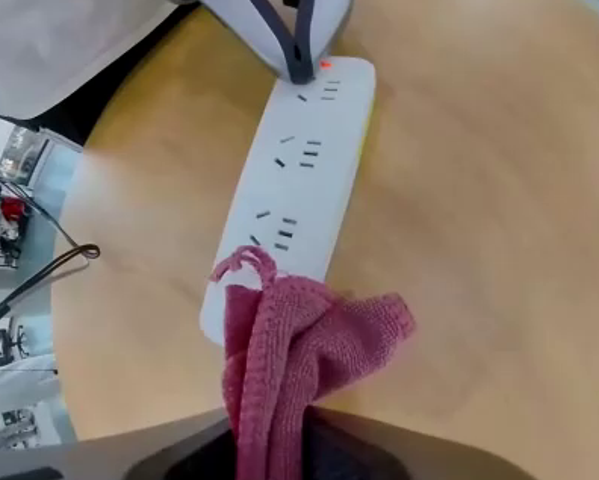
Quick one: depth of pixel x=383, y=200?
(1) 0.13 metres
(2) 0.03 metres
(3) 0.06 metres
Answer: (1) 0.13 metres
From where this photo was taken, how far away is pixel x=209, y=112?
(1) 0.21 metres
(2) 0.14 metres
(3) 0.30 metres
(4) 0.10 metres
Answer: (1) 0.21 metres
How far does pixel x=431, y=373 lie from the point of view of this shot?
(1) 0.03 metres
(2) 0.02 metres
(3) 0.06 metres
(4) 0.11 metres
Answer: (4) 0.11 metres
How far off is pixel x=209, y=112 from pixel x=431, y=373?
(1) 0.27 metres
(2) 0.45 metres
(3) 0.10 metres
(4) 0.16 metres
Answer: (1) 0.27 metres
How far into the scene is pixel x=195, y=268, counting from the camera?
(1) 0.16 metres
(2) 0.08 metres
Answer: (1) 0.16 metres
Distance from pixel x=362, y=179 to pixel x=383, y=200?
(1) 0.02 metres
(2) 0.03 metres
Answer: (1) 0.02 metres
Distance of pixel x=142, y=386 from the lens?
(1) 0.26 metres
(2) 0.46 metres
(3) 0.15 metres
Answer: (3) 0.15 metres
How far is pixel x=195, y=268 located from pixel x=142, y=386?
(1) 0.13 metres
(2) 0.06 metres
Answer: (1) 0.13 metres
